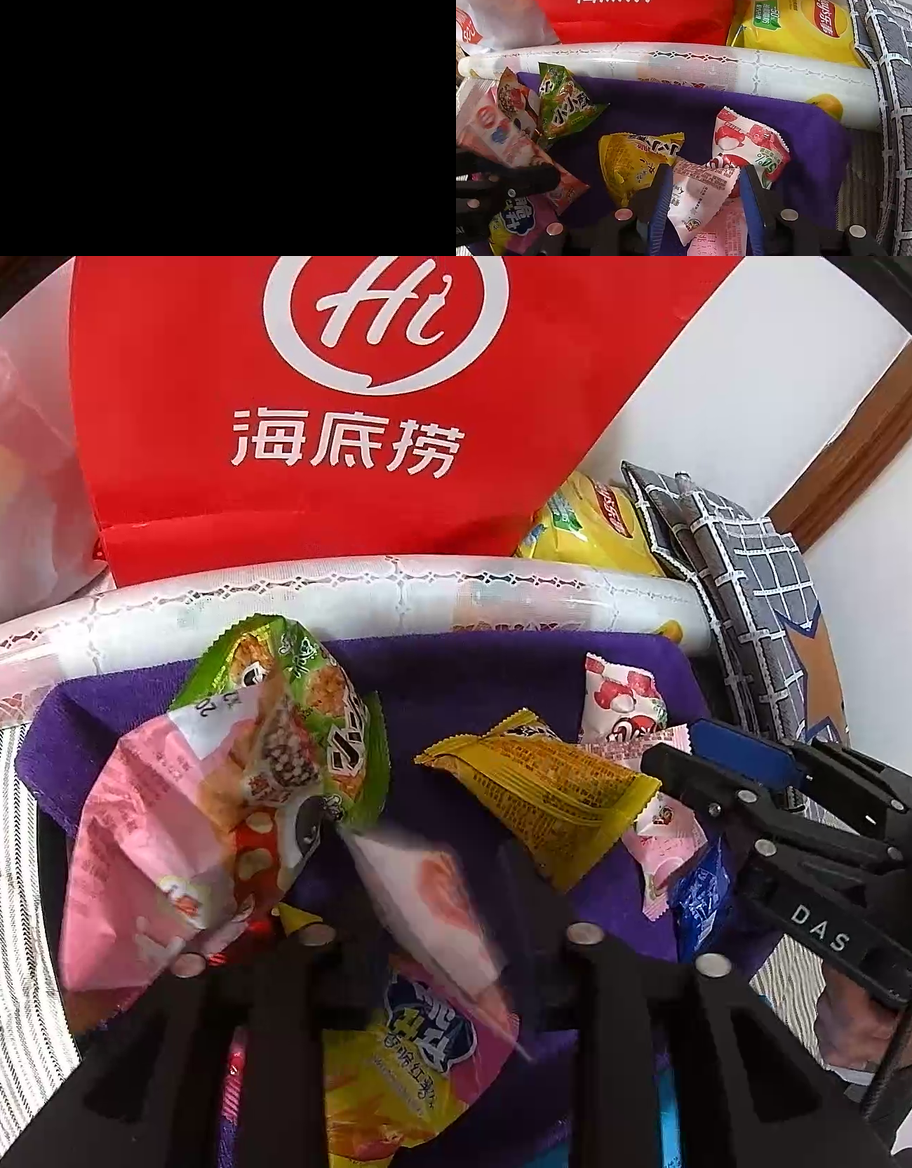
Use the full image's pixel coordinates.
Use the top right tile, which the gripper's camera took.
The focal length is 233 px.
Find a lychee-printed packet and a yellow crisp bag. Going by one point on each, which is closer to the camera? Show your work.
Lychee-printed packet: pixel (747, 142), depth: about 15.9 cm
Yellow crisp bag: pixel (796, 22), depth: about 21.5 cm
Compare the depths: 15.9 < 21.5
Closer to the camera: lychee-printed packet
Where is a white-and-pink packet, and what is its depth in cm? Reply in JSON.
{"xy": [701, 195], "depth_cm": 13.0}
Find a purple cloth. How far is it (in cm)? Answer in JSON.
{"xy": [811, 150], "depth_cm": 15.8}
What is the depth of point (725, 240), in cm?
12.4
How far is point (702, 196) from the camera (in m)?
0.130
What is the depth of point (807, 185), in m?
0.147
